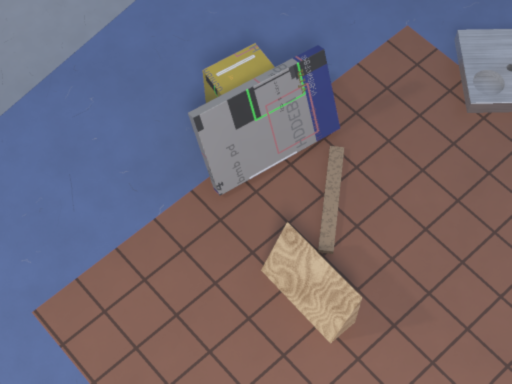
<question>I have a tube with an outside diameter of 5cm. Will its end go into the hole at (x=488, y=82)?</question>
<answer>no</answer>
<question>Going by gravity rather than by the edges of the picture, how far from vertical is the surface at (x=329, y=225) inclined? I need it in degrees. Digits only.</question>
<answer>90</answer>
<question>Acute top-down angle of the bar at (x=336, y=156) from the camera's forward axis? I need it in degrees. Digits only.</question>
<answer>8</answer>
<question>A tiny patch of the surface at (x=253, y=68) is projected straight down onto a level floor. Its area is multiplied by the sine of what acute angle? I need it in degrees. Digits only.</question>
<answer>90</answer>
